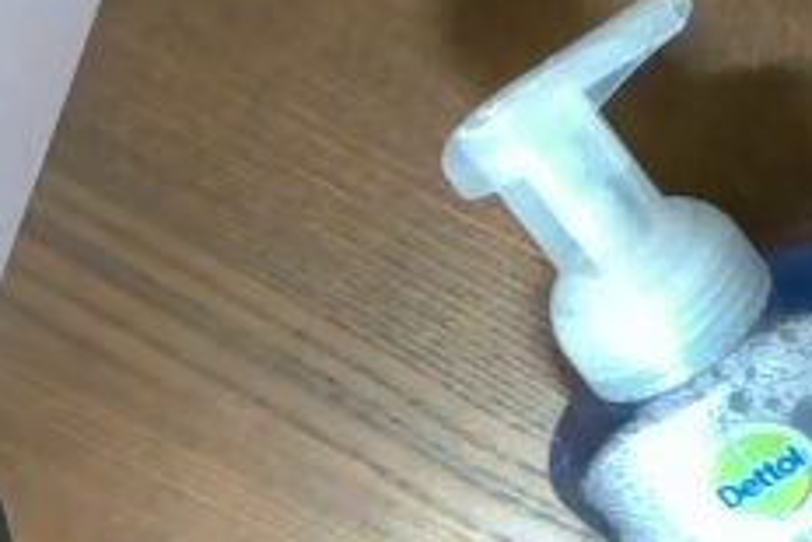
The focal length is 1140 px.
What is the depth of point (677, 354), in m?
0.210
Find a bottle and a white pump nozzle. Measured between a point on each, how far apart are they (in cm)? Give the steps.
Bottle: at (771, 428), depth ≈ 20.7 cm
White pump nozzle: at (663, 271), depth ≈ 21.3 cm
Difference across the image ≈ 3.4 cm
Depth difference = 21.3 − 20.7 = 0.6 cm
Total distance = √(difference across the image² + depth difference²) = √(3.4² + 0.6²) = 3.5 cm
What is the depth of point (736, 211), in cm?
24.7
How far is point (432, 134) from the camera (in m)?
0.247
